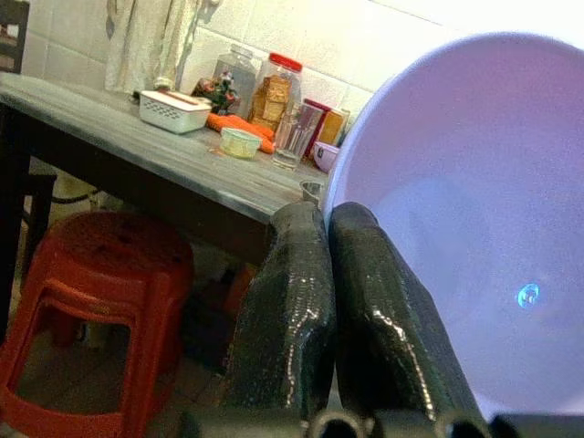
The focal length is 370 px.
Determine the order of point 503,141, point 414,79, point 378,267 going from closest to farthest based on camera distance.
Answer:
point 378,267, point 414,79, point 503,141

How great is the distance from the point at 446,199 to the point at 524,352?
64mm

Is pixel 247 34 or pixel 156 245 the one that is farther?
pixel 247 34

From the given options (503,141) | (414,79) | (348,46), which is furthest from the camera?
(348,46)

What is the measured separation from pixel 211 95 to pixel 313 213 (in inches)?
39.32

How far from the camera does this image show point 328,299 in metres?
0.06

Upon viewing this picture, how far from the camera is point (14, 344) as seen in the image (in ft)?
2.43

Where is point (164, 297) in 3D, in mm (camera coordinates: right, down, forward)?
(-257, 172, 746)

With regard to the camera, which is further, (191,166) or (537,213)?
(191,166)

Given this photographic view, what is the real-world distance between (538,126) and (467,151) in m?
0.02

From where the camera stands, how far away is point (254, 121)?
3.524ft

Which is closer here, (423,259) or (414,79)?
(414,79)

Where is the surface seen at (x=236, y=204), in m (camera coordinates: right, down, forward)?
(-0.075, -0.011, 0.509)

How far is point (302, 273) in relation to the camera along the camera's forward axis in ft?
0.21

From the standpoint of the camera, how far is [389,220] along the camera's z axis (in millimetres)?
131

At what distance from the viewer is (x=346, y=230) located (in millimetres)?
78

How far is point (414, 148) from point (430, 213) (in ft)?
0.09

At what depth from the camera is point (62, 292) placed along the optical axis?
680mm

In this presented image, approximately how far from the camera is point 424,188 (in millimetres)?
135

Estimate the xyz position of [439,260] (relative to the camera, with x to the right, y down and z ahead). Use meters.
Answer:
(0.056, 0.018, 0.140)

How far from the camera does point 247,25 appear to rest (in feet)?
3.78

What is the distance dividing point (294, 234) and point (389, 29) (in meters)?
1.14

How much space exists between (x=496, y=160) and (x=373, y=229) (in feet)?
0.28
